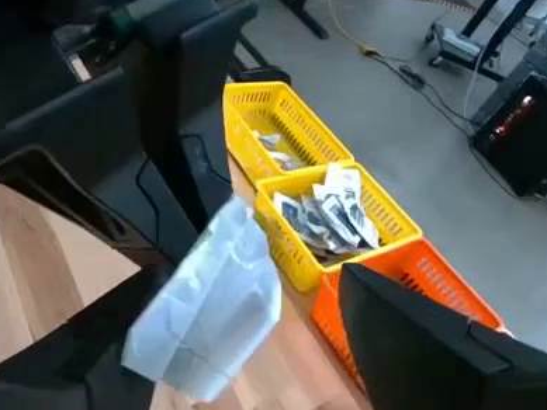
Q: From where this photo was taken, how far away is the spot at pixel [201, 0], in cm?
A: 11 cm.
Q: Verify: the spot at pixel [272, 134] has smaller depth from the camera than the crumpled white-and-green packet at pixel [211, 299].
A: No.
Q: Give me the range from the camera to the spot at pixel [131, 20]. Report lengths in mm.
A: 102 mm.
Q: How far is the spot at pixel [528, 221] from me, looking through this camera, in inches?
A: 99 in.
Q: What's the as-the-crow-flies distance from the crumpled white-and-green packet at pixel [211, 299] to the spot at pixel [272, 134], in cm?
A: 52 cm.
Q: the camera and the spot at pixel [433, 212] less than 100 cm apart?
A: No.
